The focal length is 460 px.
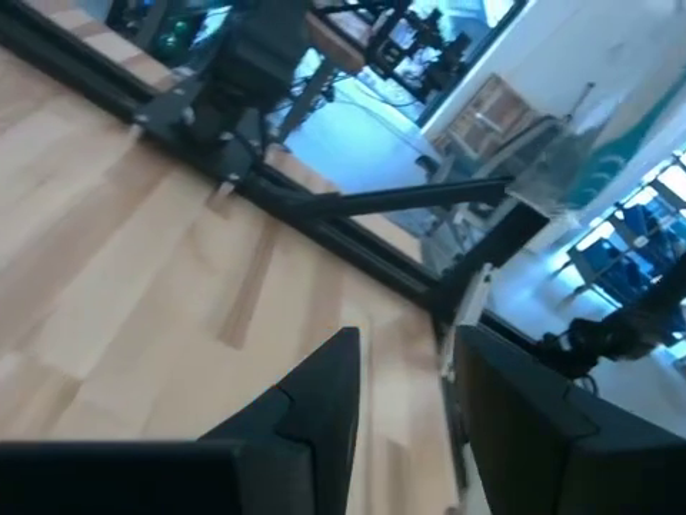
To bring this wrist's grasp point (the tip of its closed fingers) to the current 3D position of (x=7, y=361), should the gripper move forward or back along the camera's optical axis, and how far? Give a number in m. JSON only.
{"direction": "forward", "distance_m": 0.164}

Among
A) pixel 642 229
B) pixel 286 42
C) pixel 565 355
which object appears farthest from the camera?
pixel 642 229

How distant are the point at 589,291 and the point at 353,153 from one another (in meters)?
2.836

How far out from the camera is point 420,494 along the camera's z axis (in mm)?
386

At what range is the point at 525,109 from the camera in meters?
4.522

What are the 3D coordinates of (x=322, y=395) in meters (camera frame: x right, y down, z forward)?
(-0.003, 0.021, 0.070)

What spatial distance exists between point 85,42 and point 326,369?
60.0 cm

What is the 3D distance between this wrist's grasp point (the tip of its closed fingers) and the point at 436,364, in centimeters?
45.9

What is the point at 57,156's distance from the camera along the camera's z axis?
41.0 cm

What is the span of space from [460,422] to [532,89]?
4.743 metres

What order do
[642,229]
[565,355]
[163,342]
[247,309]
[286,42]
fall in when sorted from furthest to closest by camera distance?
[642,229] → [565,355] → [286,42] → [247,309] → [163,342]

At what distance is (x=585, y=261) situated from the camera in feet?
14.858

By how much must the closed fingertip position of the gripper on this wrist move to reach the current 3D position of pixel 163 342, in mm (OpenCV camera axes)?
(-146, 42, 234)

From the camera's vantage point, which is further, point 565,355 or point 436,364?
point 565,355

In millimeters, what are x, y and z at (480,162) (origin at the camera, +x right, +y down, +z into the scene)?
(697, -479, 2301)

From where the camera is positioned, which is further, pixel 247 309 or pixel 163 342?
pixel 247 309

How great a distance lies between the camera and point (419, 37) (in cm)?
218.1

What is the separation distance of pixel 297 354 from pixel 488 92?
484.9 centimetres

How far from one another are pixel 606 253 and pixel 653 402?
1.516 meters

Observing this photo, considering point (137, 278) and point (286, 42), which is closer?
point (137, 278)

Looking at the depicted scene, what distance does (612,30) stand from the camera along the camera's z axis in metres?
4.017

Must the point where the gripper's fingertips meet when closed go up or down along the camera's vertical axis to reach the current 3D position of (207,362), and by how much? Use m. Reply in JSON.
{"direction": "down", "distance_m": 0.059}

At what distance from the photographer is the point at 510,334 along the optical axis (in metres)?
0.686

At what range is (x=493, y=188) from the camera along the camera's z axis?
525 millimetres

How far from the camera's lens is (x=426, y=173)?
2494mm

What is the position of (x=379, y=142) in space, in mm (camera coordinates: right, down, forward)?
(327, -1016, 4092)

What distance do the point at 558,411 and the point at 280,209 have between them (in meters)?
0.506
